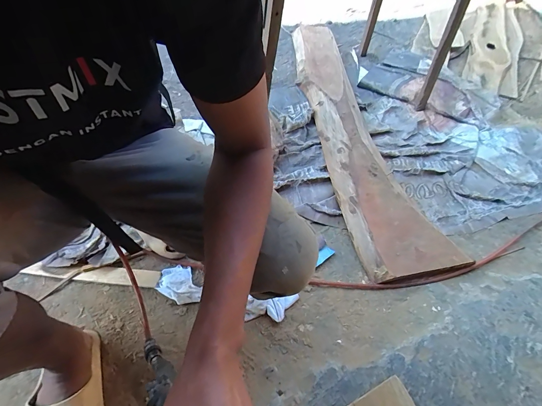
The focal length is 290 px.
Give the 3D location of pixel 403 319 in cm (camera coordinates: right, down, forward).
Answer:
(27.5, 24.3, 59.6)

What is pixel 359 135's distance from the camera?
0.895 metres

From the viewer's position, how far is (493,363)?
511mm

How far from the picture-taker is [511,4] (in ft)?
4.846

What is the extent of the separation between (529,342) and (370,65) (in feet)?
3.470

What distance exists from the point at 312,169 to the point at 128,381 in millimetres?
663

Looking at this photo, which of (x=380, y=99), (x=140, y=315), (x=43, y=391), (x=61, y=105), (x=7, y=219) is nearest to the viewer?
(x=61, y=105)

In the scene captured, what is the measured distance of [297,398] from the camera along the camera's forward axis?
481 millimetres

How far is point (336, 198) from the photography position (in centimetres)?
79.2

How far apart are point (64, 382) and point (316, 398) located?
0.401 metres

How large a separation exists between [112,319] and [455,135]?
3.653 ft

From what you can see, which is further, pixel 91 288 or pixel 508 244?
pixel 508 244

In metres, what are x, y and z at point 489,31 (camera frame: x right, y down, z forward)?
(1.107, -0.870, 1.452)

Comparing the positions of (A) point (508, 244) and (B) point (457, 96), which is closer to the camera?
(A) point (508, 244)

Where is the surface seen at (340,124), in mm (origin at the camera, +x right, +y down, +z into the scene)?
(224, -254, 926)

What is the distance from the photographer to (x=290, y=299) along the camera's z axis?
2.035 ft

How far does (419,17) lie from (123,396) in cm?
184.6

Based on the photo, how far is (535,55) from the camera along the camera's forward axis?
1.283 metres

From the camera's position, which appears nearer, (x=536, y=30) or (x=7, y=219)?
(x=7, y=219)

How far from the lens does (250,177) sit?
346 mm

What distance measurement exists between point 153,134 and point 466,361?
2.223ft

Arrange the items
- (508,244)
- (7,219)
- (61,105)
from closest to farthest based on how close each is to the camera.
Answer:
(61,105)
(7,219)
(508,244)

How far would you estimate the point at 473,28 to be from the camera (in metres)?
1.382
